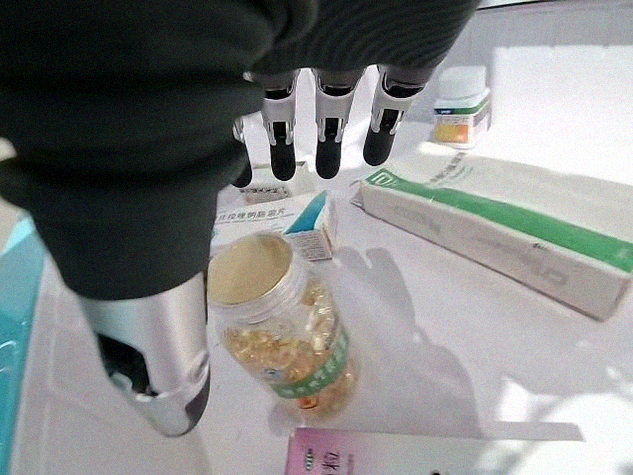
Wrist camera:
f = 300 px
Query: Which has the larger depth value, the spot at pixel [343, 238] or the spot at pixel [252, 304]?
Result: spot at pixel [343, 238]
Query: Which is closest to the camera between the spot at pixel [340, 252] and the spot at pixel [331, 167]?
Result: spot at pixel [331, 167]
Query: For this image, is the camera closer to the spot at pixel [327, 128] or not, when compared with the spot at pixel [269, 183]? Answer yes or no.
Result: Yes.
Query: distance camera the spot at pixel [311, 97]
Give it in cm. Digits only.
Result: 36.6
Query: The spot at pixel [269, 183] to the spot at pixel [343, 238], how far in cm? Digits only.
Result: 10.6
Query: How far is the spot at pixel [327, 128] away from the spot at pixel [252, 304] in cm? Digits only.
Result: 8.5
